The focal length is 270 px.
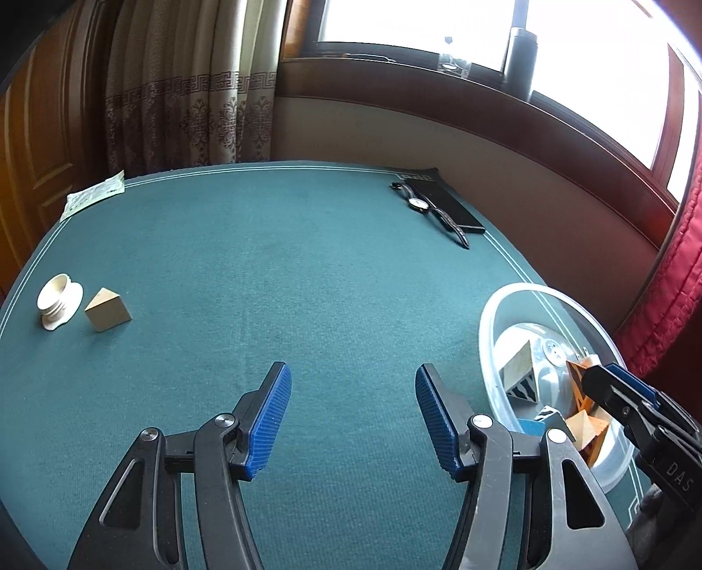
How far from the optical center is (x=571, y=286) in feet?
1.647

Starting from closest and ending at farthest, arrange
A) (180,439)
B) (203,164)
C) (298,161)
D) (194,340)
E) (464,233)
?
1. (180,439)
2. (194,340)
3. (464,233)
4. (298,161)
5. (203,164)

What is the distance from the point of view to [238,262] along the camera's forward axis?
24.2 cm

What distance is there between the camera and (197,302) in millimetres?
201

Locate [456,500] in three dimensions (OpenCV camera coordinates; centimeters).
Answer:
(6.6, 12.8, 12.4)

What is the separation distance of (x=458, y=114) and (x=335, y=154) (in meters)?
0.309

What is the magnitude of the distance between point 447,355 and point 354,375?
8.0cm

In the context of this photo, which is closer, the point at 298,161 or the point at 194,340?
the point at 194,340

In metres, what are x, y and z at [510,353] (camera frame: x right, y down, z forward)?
(0.148, 0.052, 0.216)

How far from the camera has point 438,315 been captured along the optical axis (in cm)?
23.6

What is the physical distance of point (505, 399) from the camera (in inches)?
5.65

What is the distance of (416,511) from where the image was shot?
0.119 m

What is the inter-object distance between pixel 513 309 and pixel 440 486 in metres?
0.183

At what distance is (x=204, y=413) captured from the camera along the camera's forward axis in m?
0.142

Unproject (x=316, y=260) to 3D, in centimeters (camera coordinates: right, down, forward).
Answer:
(-3.4, -3.6, 26.1)

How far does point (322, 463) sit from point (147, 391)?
0.128 meters

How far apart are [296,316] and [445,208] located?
11.67 inches

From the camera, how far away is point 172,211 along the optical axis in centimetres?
28.9

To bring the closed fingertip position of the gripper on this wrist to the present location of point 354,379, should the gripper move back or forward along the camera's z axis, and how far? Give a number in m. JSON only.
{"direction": "forward", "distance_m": 0.049}

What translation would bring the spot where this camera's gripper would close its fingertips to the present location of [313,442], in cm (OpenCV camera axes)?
(-2.2, 5.3, 1.4)

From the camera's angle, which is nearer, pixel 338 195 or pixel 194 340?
pixel 194 340

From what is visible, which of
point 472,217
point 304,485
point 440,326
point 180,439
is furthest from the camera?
point 472,217

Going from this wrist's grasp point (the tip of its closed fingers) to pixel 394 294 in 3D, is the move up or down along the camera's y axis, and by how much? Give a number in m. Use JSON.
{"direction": "up", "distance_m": 0.037}

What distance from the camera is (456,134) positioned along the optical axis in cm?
45.4

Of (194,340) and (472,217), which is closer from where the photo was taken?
(194,340)

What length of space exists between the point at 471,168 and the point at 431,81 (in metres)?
0.206

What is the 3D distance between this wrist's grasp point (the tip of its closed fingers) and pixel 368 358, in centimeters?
6.6
